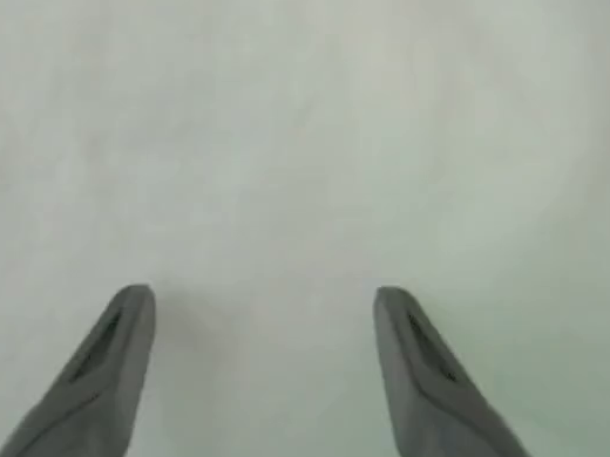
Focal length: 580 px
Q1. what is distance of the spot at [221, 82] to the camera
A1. 0.13m

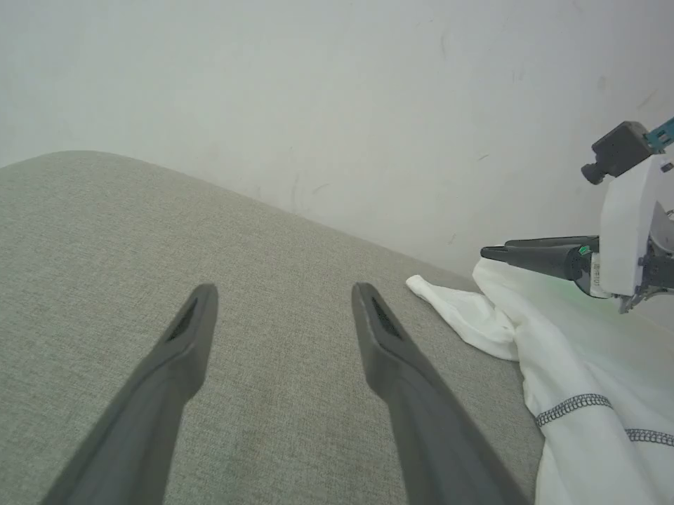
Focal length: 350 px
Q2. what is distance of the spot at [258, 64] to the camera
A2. 0.45m

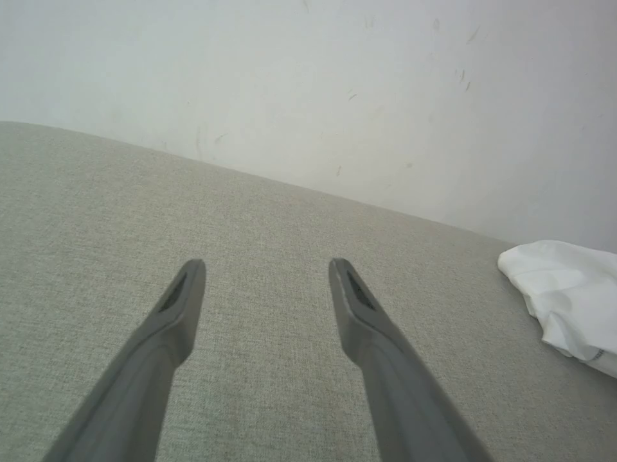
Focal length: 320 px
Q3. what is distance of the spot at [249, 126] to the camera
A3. 0.53m

